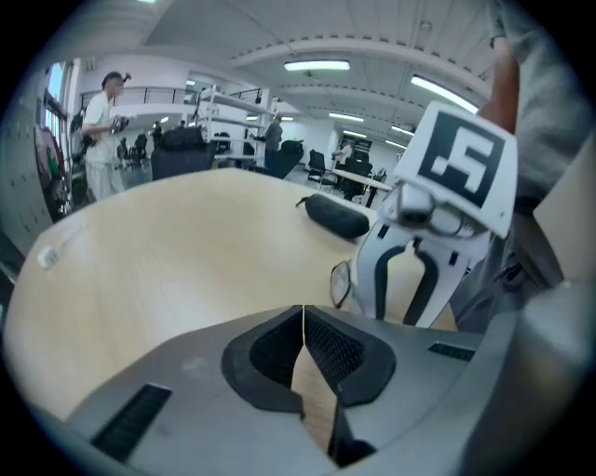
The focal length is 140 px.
Does pixel (198, 147) sit beyond the 10 inches mark from the camera? Reply YES or NO. YES.
Of pixel (223, 207) and pixel (348, 218), which is a longer way from the camera? pixel (223, 207)
Do you think pixel (201, 228) or pixel (297, 143) is closer to the camera? pixel (201, 228)
How far is pixel (223, 207) from pixel (297, 143), in inches? Just the number. 58.2
Pixel (363, 251) — depth, in inches? Just the number. 5.1
